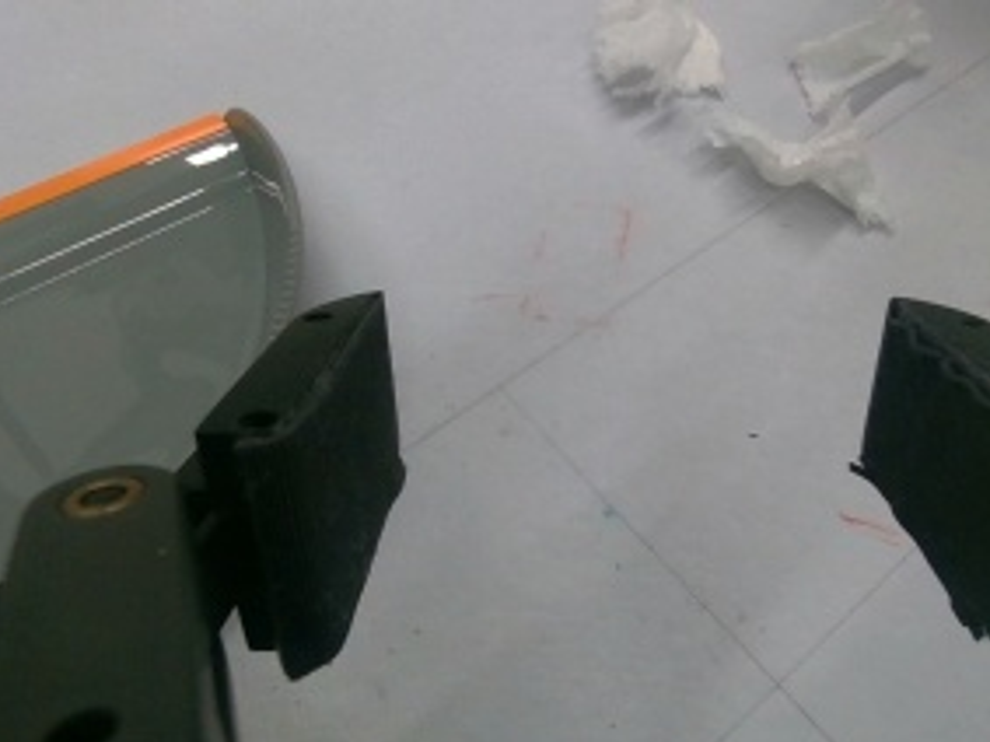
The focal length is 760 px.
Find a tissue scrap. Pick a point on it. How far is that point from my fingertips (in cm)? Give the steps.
Where the fingertips would meet: pixel (621, 387), depth ≈ 10.8 cm
Tissue scrap: pixel (655, 50), depth ≈ 25.1 cm
Ahead = object depth - fingertip depth = 25.1 - 10.8 = 14.3 cm
Right of the fingertips ≈ 1.8 cm
Down from the fingertips ≈ -11.8 cm
Total distance = √(ahead² + right² + down²) = √(14.3² + 1.8² + (-11.8)²) = 18.6 cm
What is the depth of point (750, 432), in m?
0.181
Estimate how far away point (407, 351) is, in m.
0.194
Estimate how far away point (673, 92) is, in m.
0.245
